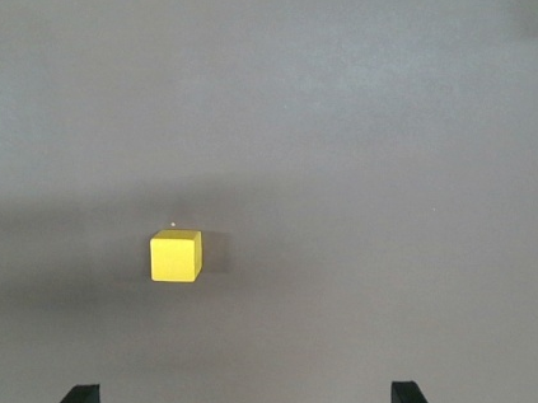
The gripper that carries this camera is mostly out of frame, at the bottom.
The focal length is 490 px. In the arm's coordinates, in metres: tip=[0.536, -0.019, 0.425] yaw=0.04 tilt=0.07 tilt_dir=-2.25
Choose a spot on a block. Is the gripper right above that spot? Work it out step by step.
Block: pixel (176, 254)
Spot straight below the gripper: (283, 201)
Error right in the picture: about -0.118 m
Error up in the picture: about -0.049 m
Picture right, in the arm's axes = (cos(yaw), sin(yaw)) = (cos(0.04), sin(0.04)) = (0.999, 0.040)
Picture up, in the arm's axes = (-sin(yaw), cos(yaw)) = (-0.040, 0.999)
Move = error right * picture right + error up * picture up = -0.118 * (0.999, 0.040) + (-0.049) * (-0.040, 0.999) = (-0.116, -0.054) m
Target = tip + move = (0.536, -0.019) + (-0.116, -0.054) = (0.420, -0.073) m
Distance to move = sqrt((-0.116)^2 + (-0.054)^2) = 0.128 m
Lined up (within 0.02 m)? 0.128 >= 0.02, so no
